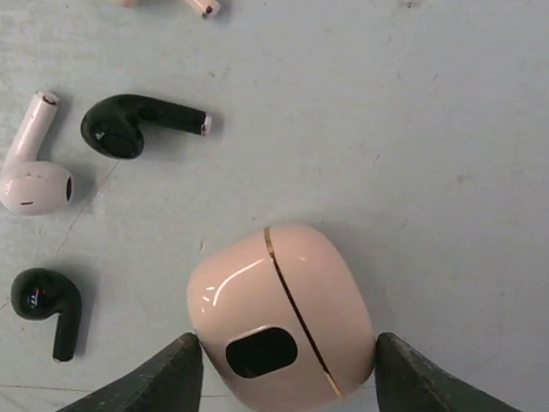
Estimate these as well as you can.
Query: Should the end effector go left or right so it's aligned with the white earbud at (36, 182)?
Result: I'm going with left.
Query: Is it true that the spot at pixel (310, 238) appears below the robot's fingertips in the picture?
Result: No.
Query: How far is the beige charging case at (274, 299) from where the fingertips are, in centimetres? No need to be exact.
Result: approx 3 cm
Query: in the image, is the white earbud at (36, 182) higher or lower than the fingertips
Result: In the image, the white earbud at (36, 182) appears higher than the fingertips.
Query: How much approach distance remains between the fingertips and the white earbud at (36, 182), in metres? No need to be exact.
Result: Approximately 0.02 m.
